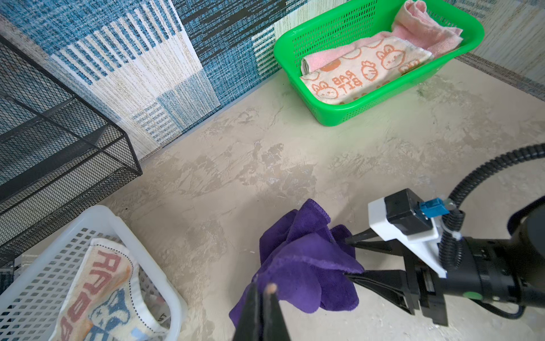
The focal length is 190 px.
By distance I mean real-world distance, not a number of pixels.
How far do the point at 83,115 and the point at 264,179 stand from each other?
368 millimetres

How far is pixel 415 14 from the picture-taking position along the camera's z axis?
1.408ft

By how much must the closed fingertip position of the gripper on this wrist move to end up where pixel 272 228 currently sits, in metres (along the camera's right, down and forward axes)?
(0.019, 0.055, 0.245)

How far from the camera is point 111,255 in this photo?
1.189 ft

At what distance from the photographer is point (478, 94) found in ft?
1.373

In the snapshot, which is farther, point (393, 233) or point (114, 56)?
point (114, 56)

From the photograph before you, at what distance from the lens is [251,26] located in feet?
1.504

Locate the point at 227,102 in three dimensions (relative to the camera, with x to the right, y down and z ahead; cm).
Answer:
(-10.0, -17.0, 56.0)

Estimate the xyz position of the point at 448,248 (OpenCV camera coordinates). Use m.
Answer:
(0.186, 0.078, 0.189)

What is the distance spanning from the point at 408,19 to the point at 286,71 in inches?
12.39

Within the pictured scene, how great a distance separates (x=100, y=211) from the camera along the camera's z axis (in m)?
0.331

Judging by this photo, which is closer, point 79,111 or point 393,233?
point 393,233

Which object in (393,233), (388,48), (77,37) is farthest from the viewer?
(388,48)

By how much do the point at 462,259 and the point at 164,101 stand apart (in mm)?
564

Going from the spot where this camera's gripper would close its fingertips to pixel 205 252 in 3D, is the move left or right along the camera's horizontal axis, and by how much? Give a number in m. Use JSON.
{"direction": "left", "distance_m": 0.109}

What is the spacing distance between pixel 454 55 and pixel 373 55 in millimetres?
147

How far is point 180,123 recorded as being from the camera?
516 mm

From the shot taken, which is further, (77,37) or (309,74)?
(309,74)

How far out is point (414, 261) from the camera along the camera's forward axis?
220 millimetres

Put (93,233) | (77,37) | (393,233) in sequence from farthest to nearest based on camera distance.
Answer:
1. (93,233)
2. (77,37)
3. (393,233)

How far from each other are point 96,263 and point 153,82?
0.357 m

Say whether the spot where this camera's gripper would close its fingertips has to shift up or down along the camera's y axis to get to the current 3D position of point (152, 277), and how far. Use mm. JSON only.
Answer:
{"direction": "down", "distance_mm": 97}

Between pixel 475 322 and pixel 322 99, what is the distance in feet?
1.335

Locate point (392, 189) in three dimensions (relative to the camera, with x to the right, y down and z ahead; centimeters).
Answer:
(24.9, 4.5, 36.4)

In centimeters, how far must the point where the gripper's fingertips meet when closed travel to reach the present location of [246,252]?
28.7

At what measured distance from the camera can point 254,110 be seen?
50.8 cm

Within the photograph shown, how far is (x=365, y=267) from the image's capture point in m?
0.318
